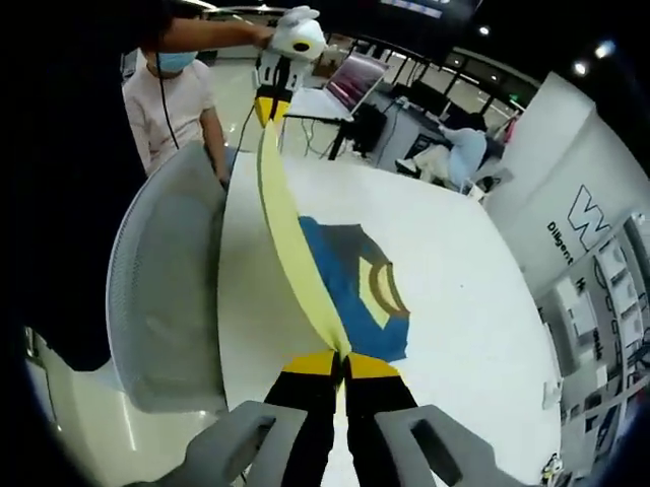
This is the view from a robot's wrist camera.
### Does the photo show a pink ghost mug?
no

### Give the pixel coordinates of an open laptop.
(355, 81)

